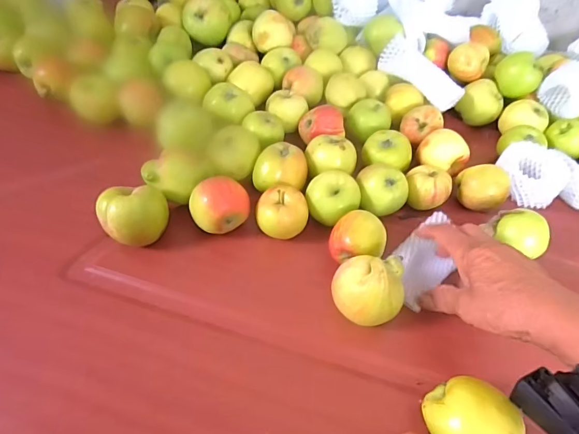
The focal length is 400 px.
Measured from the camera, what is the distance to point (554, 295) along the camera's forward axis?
0.985 feet

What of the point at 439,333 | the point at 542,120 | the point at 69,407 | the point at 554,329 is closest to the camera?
the point at 554,329

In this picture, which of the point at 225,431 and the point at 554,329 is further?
the point at 225,431

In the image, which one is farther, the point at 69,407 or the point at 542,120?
the point at 542,120

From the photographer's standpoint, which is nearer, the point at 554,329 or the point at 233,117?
the point at 554,329

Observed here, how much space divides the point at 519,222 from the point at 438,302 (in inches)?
5.51

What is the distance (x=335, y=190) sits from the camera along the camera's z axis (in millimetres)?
439

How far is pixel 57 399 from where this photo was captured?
1.077ft

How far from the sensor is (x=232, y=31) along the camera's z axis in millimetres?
652

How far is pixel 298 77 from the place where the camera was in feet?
1.88

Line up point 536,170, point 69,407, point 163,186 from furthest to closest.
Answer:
point 536,170 → point 163,186 → point 69,407

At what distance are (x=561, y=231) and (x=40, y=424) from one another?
22.89 inches

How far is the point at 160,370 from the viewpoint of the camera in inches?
14.20

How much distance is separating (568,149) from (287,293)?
1.423 ft

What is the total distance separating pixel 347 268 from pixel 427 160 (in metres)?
0.21

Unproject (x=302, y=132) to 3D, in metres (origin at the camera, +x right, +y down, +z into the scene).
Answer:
(0.017, -0.111, 0.532)

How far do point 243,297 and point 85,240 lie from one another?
0.19 metres

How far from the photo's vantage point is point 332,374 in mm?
373

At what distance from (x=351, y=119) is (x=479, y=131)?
0.22m

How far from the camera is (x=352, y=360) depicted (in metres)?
0.38

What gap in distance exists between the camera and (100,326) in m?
0.37

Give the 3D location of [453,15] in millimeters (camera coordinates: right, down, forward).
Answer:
(277, -339, 676)

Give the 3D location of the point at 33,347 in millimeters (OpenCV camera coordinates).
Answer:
(-225, 115, 353)
